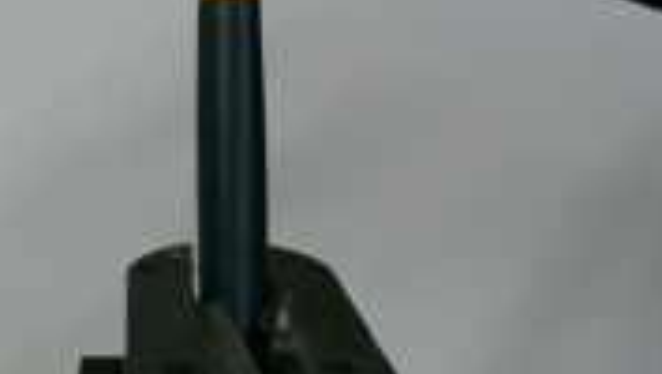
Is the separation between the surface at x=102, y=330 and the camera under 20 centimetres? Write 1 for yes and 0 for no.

0

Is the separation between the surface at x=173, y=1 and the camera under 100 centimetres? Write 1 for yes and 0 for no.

1

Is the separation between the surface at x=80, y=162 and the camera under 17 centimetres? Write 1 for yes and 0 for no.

0

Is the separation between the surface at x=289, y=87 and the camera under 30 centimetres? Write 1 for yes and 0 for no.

0

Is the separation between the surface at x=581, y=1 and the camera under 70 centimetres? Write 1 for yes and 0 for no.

1

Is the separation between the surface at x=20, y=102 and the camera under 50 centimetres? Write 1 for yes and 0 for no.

1

